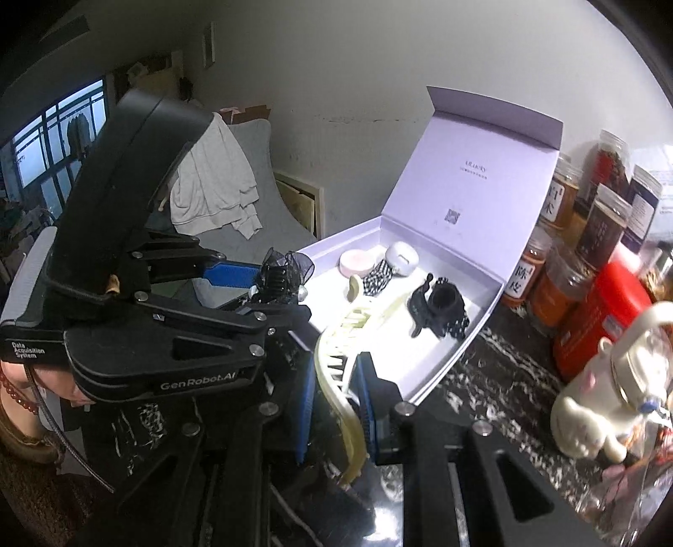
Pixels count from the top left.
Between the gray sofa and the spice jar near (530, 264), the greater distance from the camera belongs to the gray sofa.
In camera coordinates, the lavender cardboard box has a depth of 12.3 inches.
